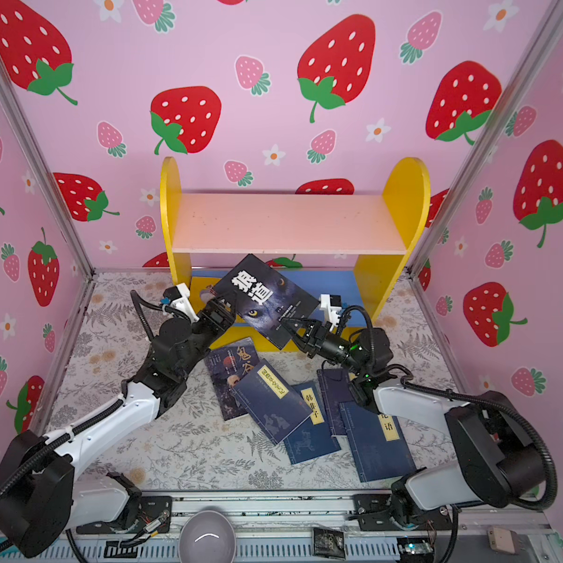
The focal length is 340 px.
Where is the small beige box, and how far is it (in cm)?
(500, 540), 70.4 cm
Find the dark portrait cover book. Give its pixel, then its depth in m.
(226, 365), 0.978 m
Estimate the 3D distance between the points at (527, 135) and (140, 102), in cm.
93.5
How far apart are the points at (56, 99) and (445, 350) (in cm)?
130.4
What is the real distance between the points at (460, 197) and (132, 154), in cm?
96.7
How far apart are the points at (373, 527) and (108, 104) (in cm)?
116.6
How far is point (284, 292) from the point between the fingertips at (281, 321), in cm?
7.1
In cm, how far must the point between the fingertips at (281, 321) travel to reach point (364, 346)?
19.4
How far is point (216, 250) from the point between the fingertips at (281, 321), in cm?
21.7
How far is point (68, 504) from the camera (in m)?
0.444
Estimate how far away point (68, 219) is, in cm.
109.2
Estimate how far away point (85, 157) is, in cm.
95.6
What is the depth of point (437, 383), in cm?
96.2
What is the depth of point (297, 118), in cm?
88.9
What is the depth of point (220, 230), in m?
0.754
